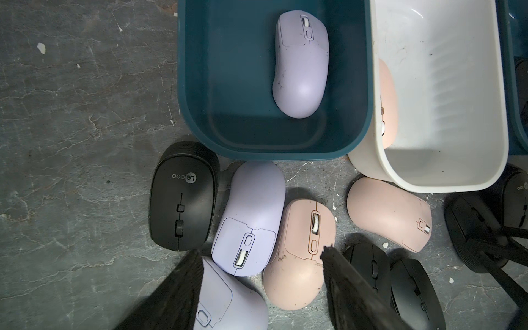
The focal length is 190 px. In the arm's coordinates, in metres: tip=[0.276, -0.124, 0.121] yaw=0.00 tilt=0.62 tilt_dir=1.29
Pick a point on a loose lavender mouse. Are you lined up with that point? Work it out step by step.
Loose lavender mouse: at (250, 217)
Where the gripper would land if lowered vertically: (247, 227)
Gap right in the image ≈ 0.002 m
Gap up in the image ≈ 0.007 m
Image right, in the arm's axes = (cos(yaw), sin(yaw)) = (cos(0.00), sin(0.00)) = (1.000, 0.000)
Image up, in the arm's axes = (-sin(yaw), cos(yaw)) = (0.000, 1.000)
Move = gap right × image right + gap up × image up = 0.002 × (1.000, 0.000) + 0.007 × (0.000, 1.000) = (0.002, 0.007) m
Target = tip + move = (0.276, -0.124) + (0.002, 0.007) = (0.278, -0.117) m
Length of the move = √(0.002² + 0.007²) = 0.007 m
Lined up (within 0.02 m)? 0.007 < 0.02, so yes
